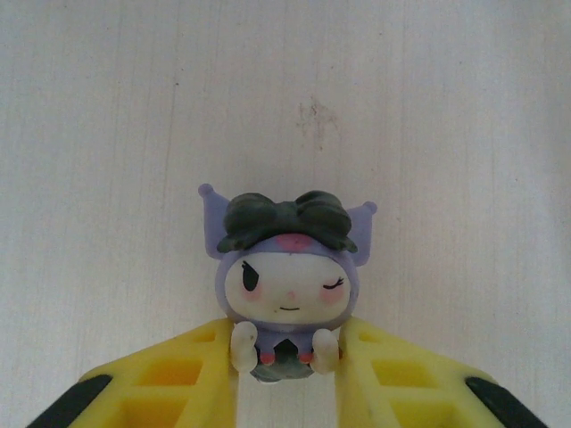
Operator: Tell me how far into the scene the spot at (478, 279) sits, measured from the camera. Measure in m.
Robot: Estimated at 0.117m.
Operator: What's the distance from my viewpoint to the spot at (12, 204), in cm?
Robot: Roughly 11.7cm.
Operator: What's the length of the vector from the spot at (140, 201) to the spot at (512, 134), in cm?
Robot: approx 13.1cm
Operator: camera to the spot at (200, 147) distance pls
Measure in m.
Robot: 0.120m, roughly.
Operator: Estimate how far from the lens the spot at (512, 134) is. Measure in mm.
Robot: The camera is 122mm from the spot at (512, 134).
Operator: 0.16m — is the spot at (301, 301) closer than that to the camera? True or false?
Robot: True
